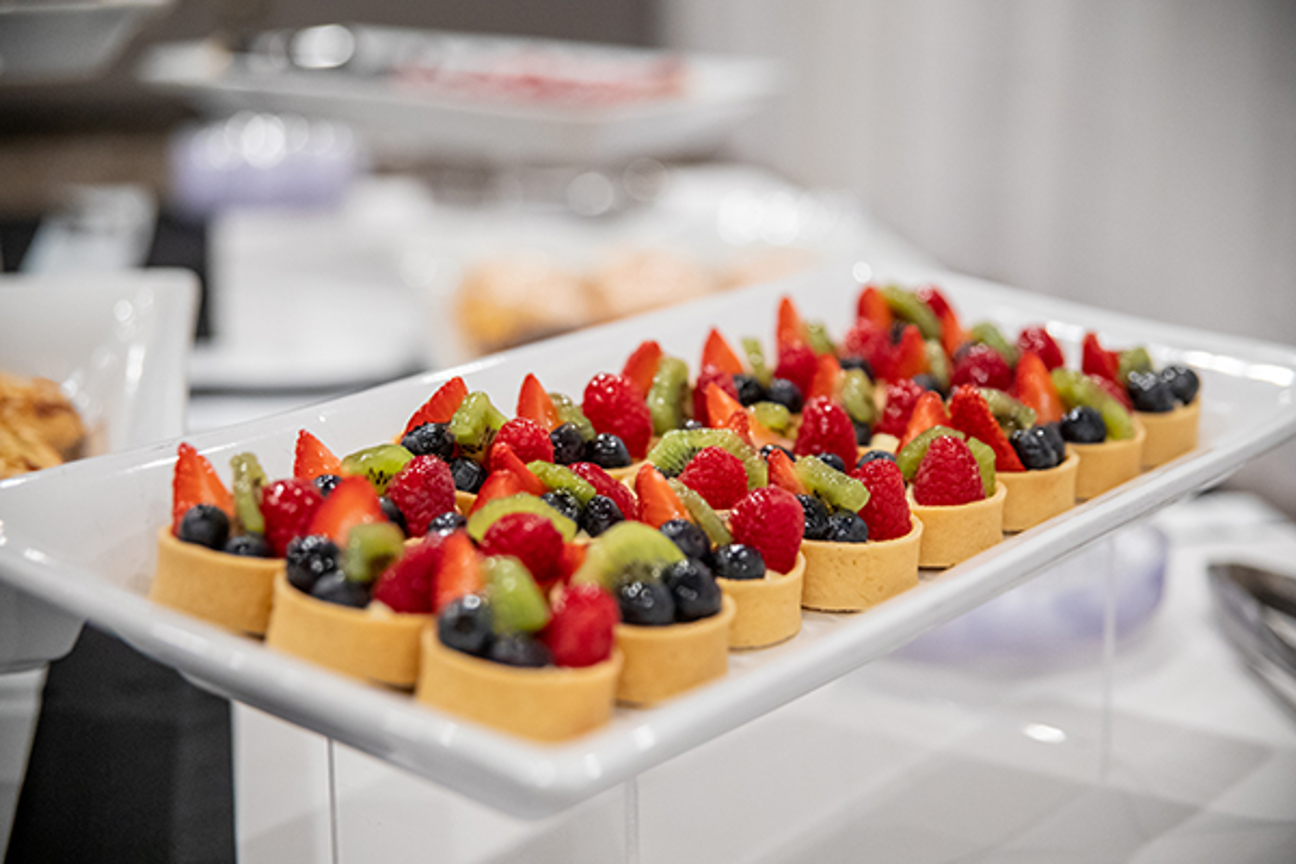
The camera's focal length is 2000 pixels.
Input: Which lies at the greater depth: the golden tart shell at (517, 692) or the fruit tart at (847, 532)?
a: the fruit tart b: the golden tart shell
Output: a
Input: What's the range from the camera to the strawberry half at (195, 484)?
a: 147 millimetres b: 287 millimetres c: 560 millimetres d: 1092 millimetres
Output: c
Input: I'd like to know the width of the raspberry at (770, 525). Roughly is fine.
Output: 20 millimetres
